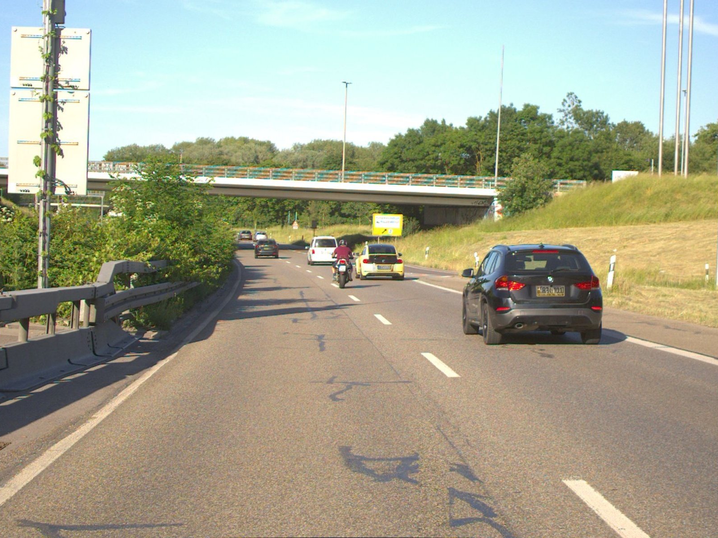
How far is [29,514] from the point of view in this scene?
851 centimetres

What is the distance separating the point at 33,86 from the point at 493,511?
18365 mm

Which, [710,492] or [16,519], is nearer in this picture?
[16,519]

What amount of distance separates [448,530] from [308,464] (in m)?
2.51

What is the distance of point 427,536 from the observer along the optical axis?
792 cm

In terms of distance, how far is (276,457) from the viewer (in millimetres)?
10934

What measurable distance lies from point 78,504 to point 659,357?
12.7m

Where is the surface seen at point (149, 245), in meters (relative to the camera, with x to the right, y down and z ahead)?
(-3.88, -0.43, 28.47)

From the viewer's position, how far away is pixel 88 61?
1004 inches

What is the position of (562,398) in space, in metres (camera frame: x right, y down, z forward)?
(1.99, 1.26, 15.10)

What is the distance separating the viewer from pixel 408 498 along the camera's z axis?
919 centimetres

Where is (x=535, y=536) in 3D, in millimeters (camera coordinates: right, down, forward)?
(919, 1390, 8038)

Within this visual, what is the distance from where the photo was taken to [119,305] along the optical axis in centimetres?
2016

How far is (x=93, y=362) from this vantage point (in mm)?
18112

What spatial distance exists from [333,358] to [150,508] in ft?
38.2

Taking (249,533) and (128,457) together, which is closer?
(249,533)

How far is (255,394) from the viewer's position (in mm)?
15282

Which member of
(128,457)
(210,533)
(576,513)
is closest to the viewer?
(210,533)

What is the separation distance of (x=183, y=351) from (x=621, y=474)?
11.8m

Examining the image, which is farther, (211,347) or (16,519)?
(211,347)

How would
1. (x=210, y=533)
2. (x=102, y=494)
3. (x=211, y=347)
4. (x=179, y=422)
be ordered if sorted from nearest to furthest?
(x=210, y=533), (x=102, y=494), (x=179, y=422), (x=211, y=347)

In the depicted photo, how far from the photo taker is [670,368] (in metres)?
18.8

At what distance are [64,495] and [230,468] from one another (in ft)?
4.86
